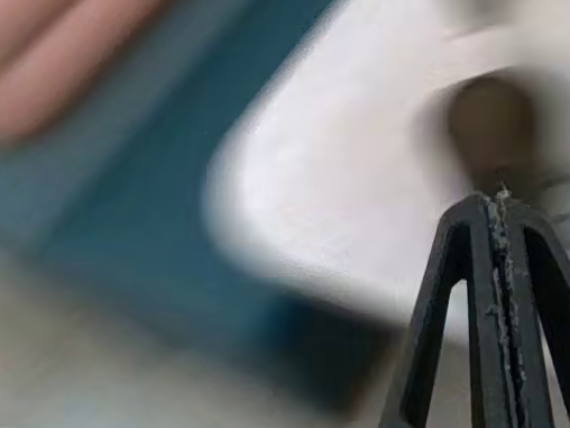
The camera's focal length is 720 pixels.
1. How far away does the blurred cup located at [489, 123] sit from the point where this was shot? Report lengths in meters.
0.41 m
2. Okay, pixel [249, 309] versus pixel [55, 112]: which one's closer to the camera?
Pixel [249, 309]
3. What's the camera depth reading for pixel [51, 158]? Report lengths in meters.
1.33 m
